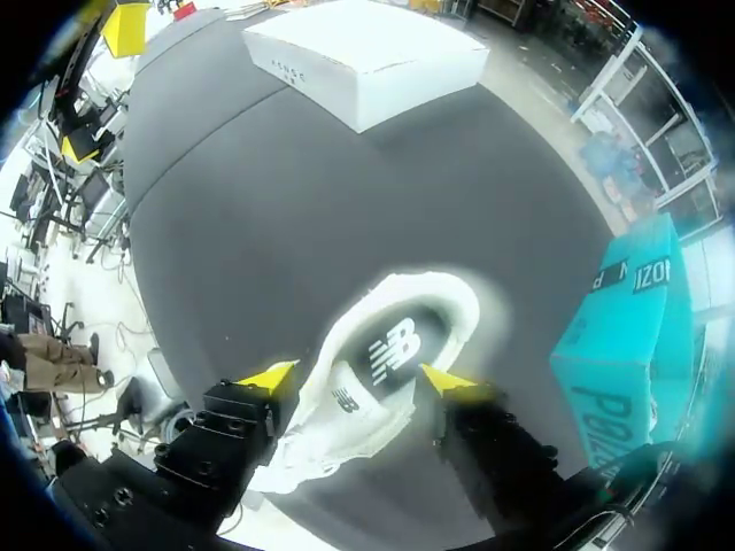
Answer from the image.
Q: i need the depth for point column 465, row 307
A) 135mm
B) 281mm
A: A
Q: camera to the printed insole located at column 394, row 344 distance pls
A) 192mm
B) 401mm
C) 839mm
D) 92mm
A: A
Q: How much distance lies between the printed insole located at column 394, row 344 and point column 233, row 416, point to point?
A) 141mm
B) 284mm
A: A
Q: Tell me the distance between the camera and point column 233, row 416.
A) 19mm
B) 10mm
C) 73mm
D) 37mm
A: C
Q: Checking: how far is point column 500, row 268 from my camera right now?
A) 251mm
B) 407mm
A: A
Q: What's the depth of point column 383, row 170 in this frame?
A) 144mm
B) 275mm
C) 525mm
A: B
Q: Let me check the distance from point column 179, row 210 to point column 309, row 224.
A) 615mm
B) 212mm
C) 1046mm
D) 361mm
A: B
